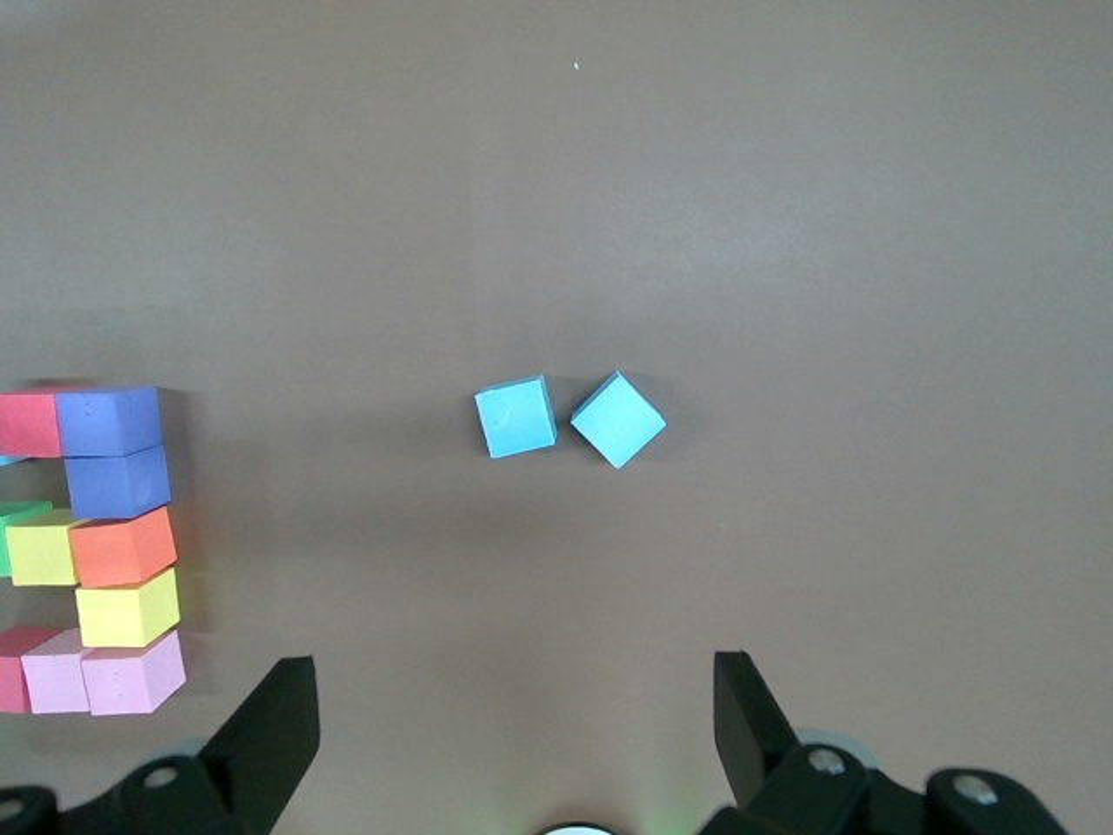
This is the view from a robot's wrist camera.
Which half of a non-mirrored copy of this photo contains the purple block at (x=126, y=679), right or left? left
To slide the carried block at (x=129, y=486) away from the centre of the photo, which side of it should you push on, left or right? right
If a hook dragged the orange block at (x=129, y=552) horizontally until it lined up with the picture's centre, would it move right or left? right
If a gripper meant to grasp the rightmost of the light blue block at (x=616, y=418) or the purple block at (x=126, y=679) in the image slipped onto the other one, which did it end up grasping? the purple block
Should the camera pan right to bring the carried block at (x=129, y=486) to the centre of the shot? no
